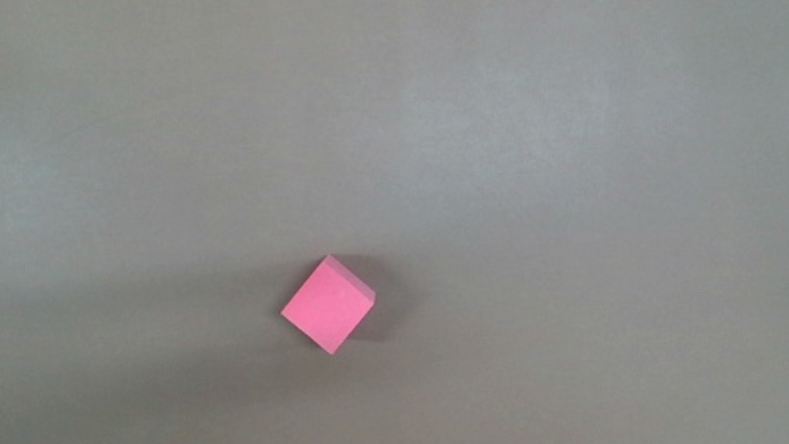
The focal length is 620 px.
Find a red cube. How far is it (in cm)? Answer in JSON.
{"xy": [328, 305], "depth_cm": 54.0}
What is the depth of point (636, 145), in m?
0.586
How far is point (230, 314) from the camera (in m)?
0.600
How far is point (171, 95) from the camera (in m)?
0.583
